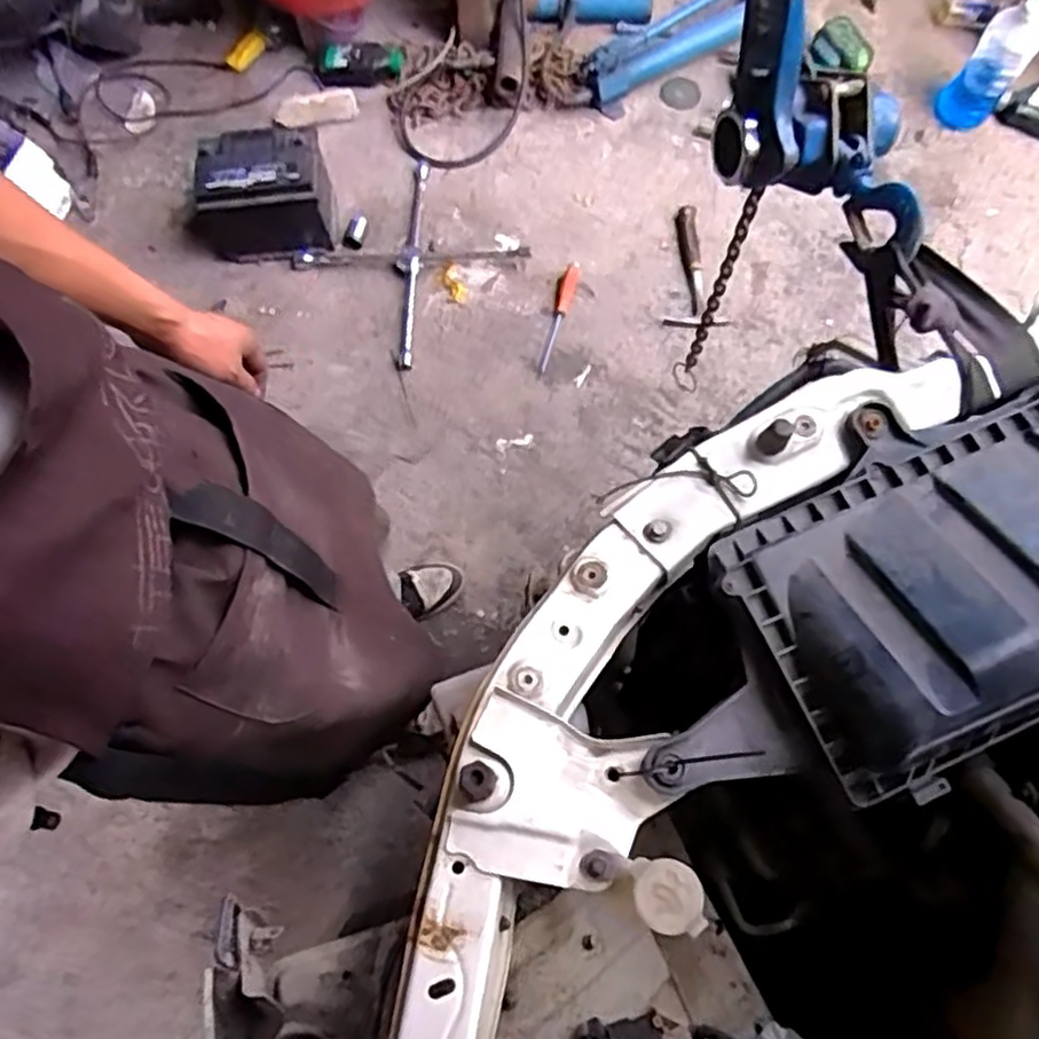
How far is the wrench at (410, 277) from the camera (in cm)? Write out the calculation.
Opposite edges: (396, 371), (527, 246)
True size across the line of sight ≈ 38.3 cm
Size in pixels = √((527 - 396)² + (371 - 246)²) = 181 px
Focal length ≈ 780 px
Distance from the camera = focal length · true size / size in pixels = 780 · 38.3 / 181 = 165.0 cm
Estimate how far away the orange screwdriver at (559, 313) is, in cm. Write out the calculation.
Opposite edges: (574, 263), (538, 373)
True size across the line of sight ≈ 23.4 cm
Size in pixels = √((574 - 538)² + (373 - 263)²) = 116 px
Distance from the camera = focal length · true size / size in pixels = 780 · 23.4 / 116 = 157.3 cm
